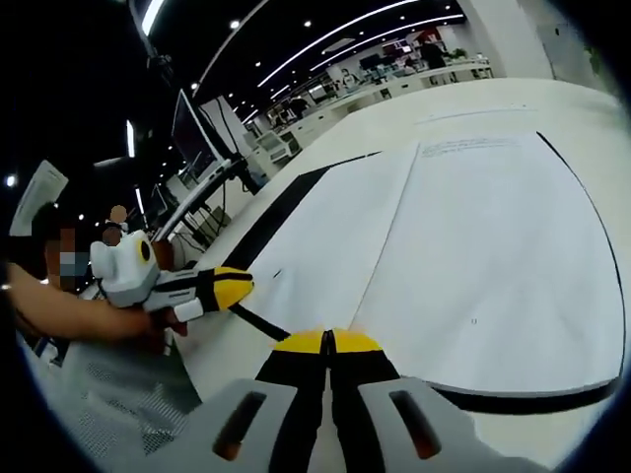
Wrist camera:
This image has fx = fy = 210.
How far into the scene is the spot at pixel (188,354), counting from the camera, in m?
0.203m
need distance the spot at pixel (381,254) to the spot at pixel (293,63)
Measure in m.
6.257m
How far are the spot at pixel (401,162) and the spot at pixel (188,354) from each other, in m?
0.378m
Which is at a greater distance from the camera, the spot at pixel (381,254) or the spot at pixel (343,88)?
the spot at pixel (343,88)
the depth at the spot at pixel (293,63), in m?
4.048m
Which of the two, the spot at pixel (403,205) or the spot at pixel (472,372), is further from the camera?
the spot at pixel (403,205)
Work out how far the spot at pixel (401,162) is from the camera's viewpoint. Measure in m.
0.242m
